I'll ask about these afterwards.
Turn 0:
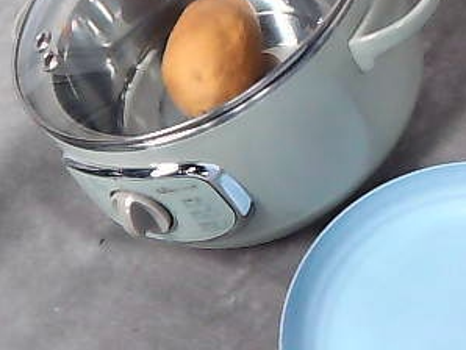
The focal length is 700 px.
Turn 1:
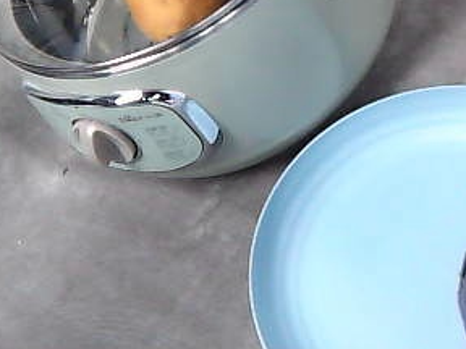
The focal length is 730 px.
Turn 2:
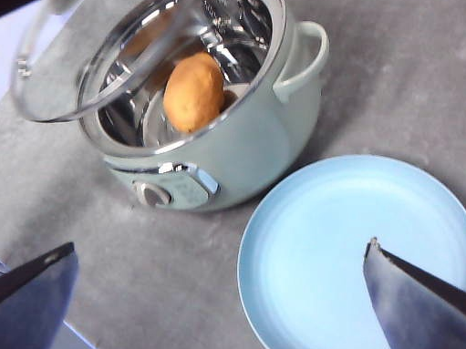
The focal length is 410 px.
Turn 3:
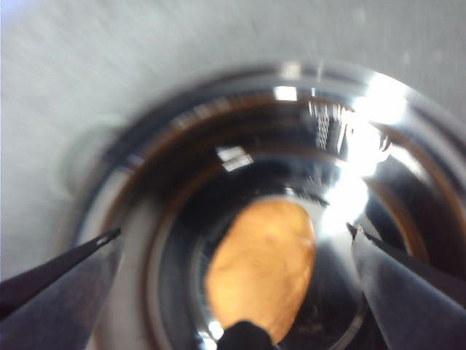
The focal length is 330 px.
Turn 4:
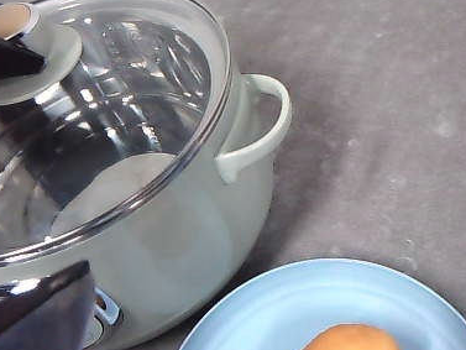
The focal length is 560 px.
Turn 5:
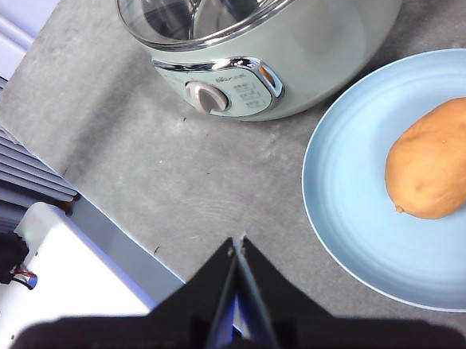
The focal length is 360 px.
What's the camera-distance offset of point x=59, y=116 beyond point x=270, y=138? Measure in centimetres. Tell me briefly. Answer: Roughly 20.8 cm farther from the camera.
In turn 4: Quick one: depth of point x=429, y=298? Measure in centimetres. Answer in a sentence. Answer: The depth is 34.0 cm.
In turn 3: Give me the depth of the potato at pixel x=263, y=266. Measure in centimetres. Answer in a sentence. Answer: The potato at pixel x=263, y=266 sits about 18.0 cm away.
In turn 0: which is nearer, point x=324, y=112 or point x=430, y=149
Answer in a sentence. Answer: Point x=324, y=112 is nearer the lens.
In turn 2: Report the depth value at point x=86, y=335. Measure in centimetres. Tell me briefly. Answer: Approximately 45.5 cm.
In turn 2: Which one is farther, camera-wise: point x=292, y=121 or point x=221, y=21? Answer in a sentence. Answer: My answer is point x=221, y=21.
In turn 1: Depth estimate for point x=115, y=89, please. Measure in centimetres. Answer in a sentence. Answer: The depth is 37.8 cm.
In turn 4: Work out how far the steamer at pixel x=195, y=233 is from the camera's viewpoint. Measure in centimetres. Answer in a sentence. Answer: I'd estimate 33.3 cm.
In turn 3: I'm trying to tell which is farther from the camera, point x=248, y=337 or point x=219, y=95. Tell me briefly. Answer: Looks like point x=219, y=95.
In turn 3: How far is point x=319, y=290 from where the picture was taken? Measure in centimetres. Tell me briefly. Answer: Roughly 23.1 cm from the viewpoint.
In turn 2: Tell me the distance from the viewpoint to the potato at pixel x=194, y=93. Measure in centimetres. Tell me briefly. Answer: 42.0 cm.
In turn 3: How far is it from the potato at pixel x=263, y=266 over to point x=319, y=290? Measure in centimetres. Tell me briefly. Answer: roughly 7.4 cm
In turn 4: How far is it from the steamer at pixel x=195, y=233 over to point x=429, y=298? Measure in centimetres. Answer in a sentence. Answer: I get 15.1 cm.
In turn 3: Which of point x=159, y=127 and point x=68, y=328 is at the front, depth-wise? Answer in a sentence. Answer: Point x=68, y=328 is in front.
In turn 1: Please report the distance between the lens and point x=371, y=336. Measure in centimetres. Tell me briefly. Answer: Approximately 38.6 cm.
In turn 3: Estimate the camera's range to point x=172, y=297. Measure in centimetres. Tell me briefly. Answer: 22.4 cm from the camera.
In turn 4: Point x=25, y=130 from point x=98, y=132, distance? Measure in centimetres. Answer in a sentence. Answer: The distance is about 5.1 cm.
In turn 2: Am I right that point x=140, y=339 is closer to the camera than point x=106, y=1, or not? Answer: Yes.
